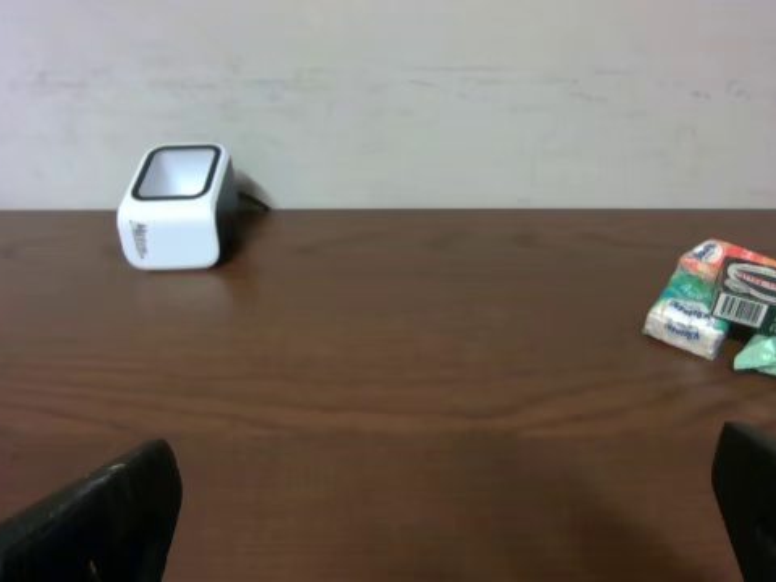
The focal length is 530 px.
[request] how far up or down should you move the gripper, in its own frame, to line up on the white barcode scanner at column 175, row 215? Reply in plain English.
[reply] It's 62 mm down in the gripper's frame.
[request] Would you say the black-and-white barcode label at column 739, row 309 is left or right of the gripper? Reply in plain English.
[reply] Hmm, right.
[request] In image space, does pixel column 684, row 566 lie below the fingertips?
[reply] Yes.
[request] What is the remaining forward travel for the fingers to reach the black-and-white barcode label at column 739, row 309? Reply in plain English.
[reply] Looks like 260 mm.
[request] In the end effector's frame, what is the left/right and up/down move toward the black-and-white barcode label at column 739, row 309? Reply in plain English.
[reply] Move 214 mm right and 96 mm down.
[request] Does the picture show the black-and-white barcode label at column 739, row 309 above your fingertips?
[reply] Yes.
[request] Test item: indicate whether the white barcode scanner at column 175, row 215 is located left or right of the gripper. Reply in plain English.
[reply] Going by the photo, left.
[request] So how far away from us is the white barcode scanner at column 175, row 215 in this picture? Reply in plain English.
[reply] Around 461 mm.
